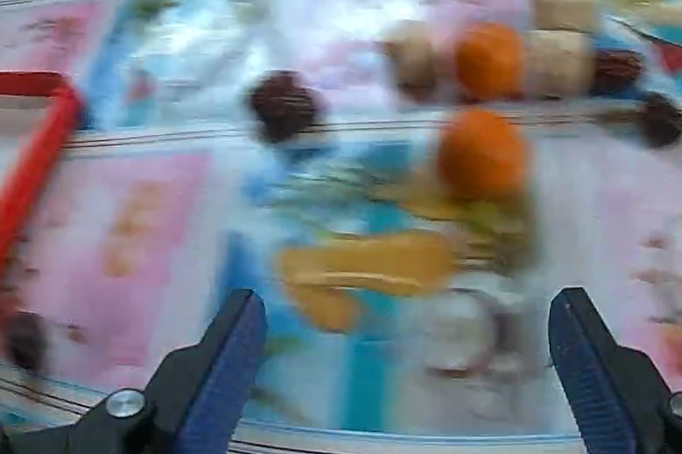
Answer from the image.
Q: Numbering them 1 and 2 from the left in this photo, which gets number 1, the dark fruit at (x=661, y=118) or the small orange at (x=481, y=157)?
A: The small orange
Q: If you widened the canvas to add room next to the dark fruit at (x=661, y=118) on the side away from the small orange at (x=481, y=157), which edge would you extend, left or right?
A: Right
